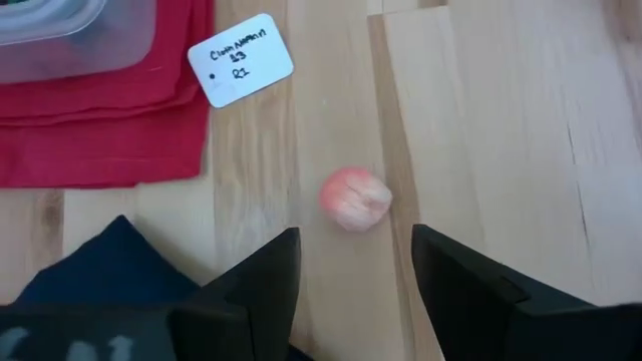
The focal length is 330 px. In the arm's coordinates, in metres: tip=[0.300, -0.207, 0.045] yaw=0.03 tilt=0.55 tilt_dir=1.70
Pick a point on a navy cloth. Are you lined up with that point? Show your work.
Navy cloth: pixel (105, 266)
Going straight down, the gripper lands at: (351, 243)
Error right in the image: about -0.121 m
Error up in the image: about -0.010 m
Image right, in the arm's axes = (cos(yaw), sin(yaw)) = (cos(0.03), sin(0.03)) = (1.000, 0.030)
Image up, in the arm's axes = (-sin(yaw), cos(yaw)) = (-0.030, 1.000)
Move = error right * image right + error up * image up = -0.121 * (1.000, 0.030) + (-0.010) * (-0.030, 1.000) = (-0.121, -0.014) m
Target = tip + move = (0.300, -0.207) + (-0.121, -0.014) = (0.179, -0.221) m
Length of the move = sqrt((-0.121)^2 + (-0.014)^2) = 0.122 m
Lined up (within 0.02 m)? 0.122 >= 0.02, so no
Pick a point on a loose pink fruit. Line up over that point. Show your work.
Loose pink fruit: pixel (355, 197)
Going straight down, the gripper lands at: (351, 243)
Error right in the image: about 0.002 m
Error up in the image: about 0.020 m
Image right, in the arm's axes = (cos(yaw), sin(yaw)) = (cos(0.03), sin(0.03)) = (1.000, 0.030)
Image up, in the arm's axes = (-sin(yaw), cos(yaw)) = (-0.030, 1.000)
Move = error right * image right + error up * image up = 0.002 * (1.000, 0.030) + 0.020 * (-0.030, 1.000) = (0.001, 0.020) m
Target = tip + move = (0.300, -0.207) + (0.001, 0.020) = (0.301, -0.187) m
Length of the move = sqrt(0.001^2 + 0.020^2) = 0.02002 m
Lined up before the move (within 0.02 m)? 0.02002 >= 0.02, so no
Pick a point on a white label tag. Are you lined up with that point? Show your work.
White label tag: pixel (241, 58)
Going straight down, the gripper lands at: (351, 243)
Error right in the image: about -0.058 m
Error up in the image: about 0.099 m
Image right, in the arm's axes = (cos(yaw), sin(yaw)) = (cos(0.03), sin(0.03)) = (1.000, 0.030)
Image up, in the arm's axes = (-sin(yaw), cos(yaw)) = (-0.030, 1.000)
Move = error right * image right + error up * image up = -0.058 * (1.000, 0.030) + 0.099 * (-0.030, 1.000) = (-0.061, 0.097) m
Target = tip + move = (0.300, -0.207) + (-0.061, 0.097) = (0.239, -0.110) m
Length of the move = sqrt((-0.061)^2 + 0.097^2) = 0.115 m
Lined up (within 0.02 m)? 0.115 >= 0.02, so no
